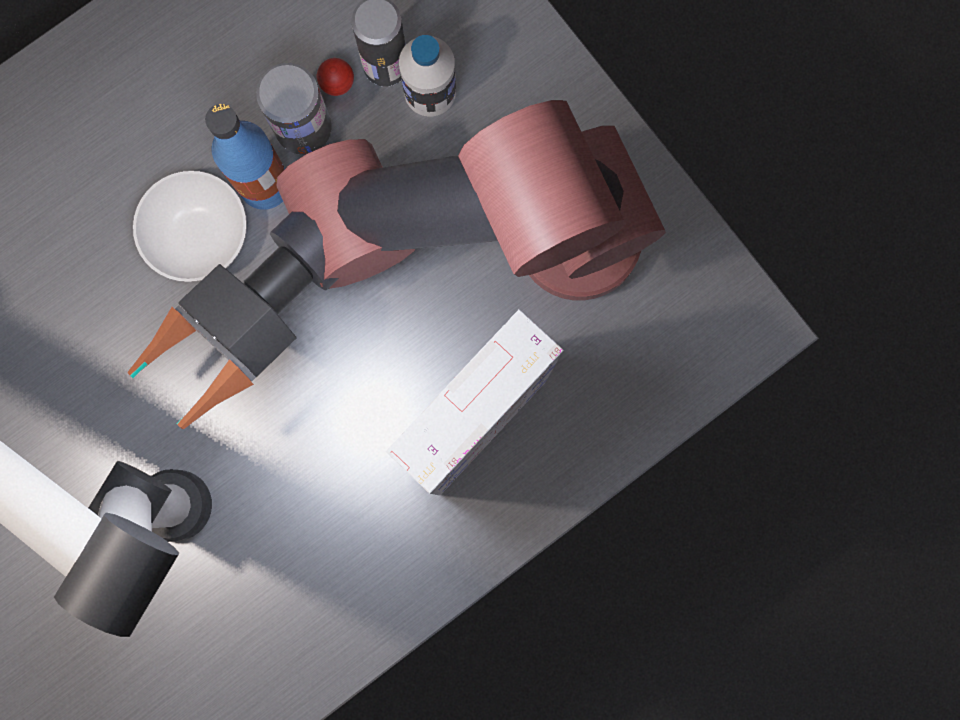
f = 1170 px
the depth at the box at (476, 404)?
Approx. 3.4 ft
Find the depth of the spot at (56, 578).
Approx. 4.2 ft
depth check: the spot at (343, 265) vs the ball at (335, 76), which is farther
The ball at (335, 76)
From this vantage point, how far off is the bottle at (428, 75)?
Approx. 4.1 ft
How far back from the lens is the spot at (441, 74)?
Approx. 4.1 ft
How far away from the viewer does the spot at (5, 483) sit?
Approx. 2.8 ft
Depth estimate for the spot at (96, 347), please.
Approx. 4.3 ft
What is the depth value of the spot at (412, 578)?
Approx. 4.2 ft
